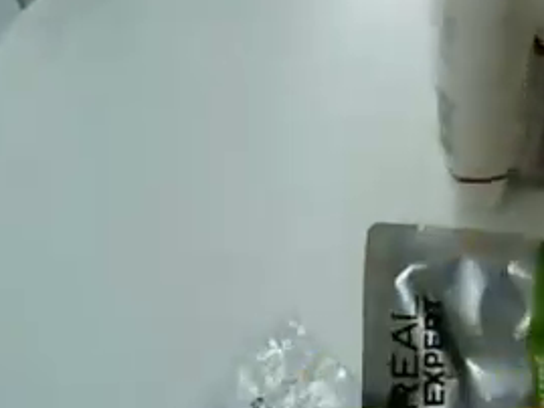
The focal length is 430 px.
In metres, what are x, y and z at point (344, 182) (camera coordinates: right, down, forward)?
(0.036, -0.010, 0.208)

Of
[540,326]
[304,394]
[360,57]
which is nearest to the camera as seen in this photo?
[540,326]

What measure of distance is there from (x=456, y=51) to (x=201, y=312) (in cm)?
15.5

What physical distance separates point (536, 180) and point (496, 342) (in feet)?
0.251

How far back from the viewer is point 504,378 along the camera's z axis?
12.9 centimetres

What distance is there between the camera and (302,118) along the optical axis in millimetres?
244

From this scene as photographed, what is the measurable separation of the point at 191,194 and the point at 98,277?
0.075 meters

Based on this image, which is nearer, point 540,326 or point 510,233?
point 540,326

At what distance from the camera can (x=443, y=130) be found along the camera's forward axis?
13.9 centimetres

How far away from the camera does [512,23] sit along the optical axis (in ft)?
0.294

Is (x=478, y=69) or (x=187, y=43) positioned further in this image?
(x=187, y=43)

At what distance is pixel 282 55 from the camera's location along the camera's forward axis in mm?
289

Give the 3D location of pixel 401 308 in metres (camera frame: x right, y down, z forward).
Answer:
(0.049, 0.040, 0.157)

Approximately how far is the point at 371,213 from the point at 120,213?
0.157 meters

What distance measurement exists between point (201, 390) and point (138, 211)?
0.384 ft

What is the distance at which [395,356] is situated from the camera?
149 millimetres

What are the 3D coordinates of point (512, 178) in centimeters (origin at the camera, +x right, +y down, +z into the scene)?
(10.9, -1.3, 17.4)

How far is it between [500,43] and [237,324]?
0.499ft

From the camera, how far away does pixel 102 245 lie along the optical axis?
0.823 ft

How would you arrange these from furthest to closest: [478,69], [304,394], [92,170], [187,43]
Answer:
[187,43], [92,170], [304,394], [478,69]

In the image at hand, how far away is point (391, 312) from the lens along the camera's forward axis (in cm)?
15.8

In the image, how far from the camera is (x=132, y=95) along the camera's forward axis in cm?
33.5

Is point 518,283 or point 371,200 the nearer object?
point 518,283
